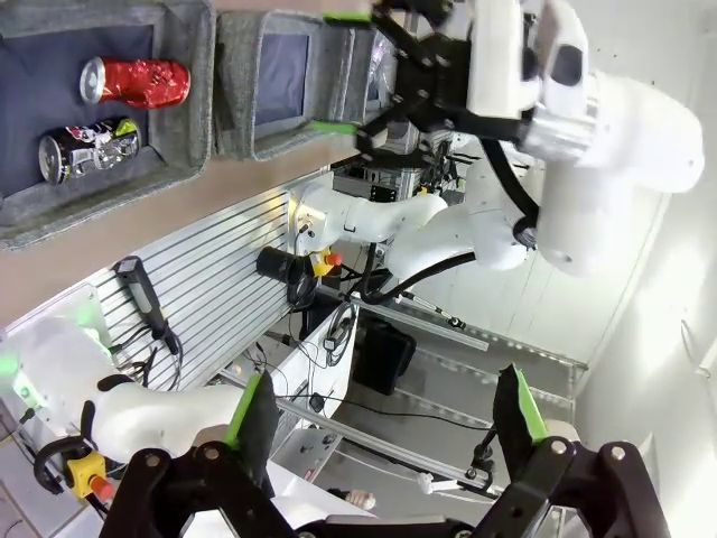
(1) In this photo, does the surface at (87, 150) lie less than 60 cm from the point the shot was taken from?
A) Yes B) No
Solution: A
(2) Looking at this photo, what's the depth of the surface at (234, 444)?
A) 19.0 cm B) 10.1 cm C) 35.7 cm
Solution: B
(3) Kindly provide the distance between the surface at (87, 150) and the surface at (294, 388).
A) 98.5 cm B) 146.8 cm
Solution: A
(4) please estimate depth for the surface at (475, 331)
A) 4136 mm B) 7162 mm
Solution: A
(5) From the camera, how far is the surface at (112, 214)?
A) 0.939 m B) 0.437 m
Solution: B
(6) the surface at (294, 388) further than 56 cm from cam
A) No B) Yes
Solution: B
